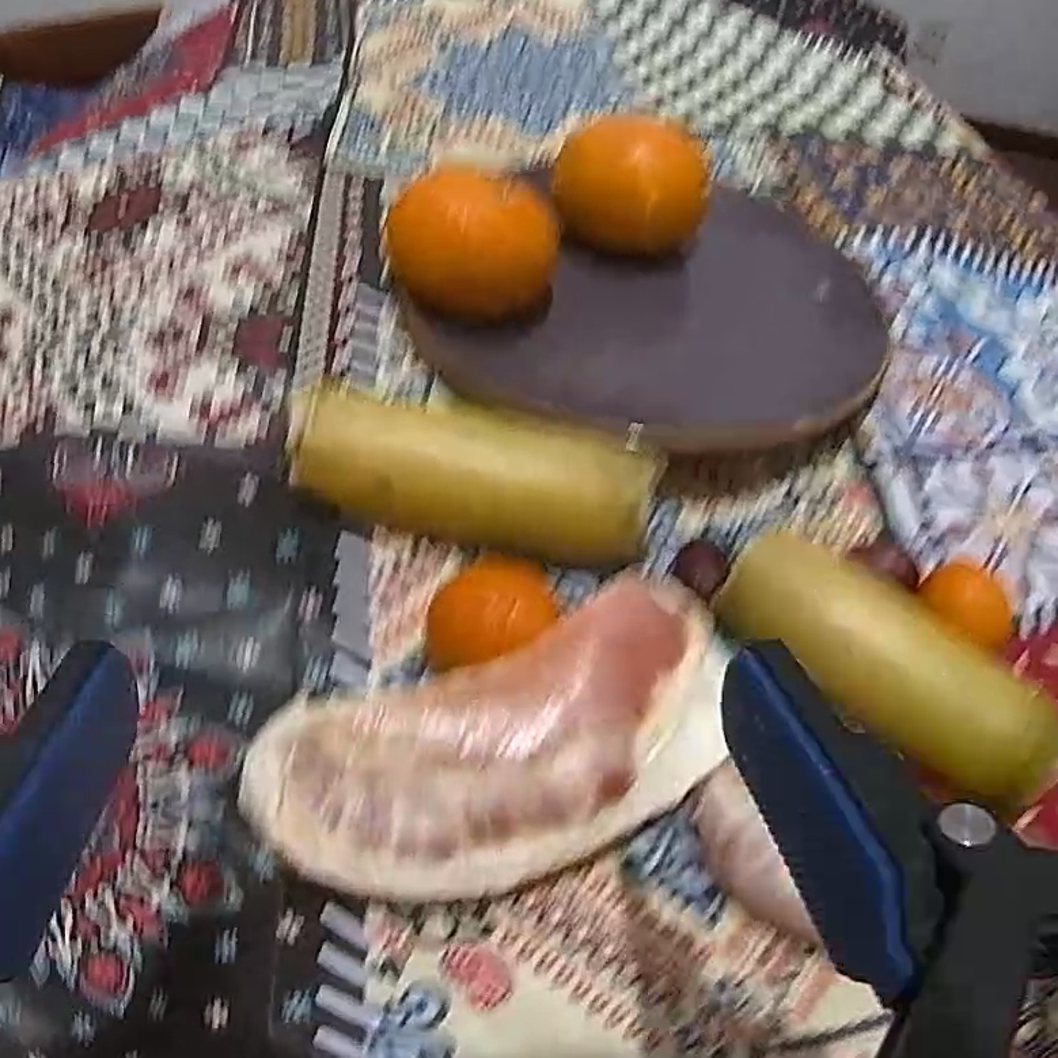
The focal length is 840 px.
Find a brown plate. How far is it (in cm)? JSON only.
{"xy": [758, 338], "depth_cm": 30.2}
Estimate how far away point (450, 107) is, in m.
0.465
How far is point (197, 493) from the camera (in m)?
0.245
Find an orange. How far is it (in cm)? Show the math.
Position in the image: (471, 239)
Edge pixels: (384, 223), (553, 265)
Size in the image = sqrt((553 - 384)^2 + (265 - 223)^2) = 174 px
Actual size ≈ 6.1 cm
Distance from the camera = focal length * actual size / size in the image = 840 * 6.1 / 174 = 29.4 cm
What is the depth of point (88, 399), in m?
0.265
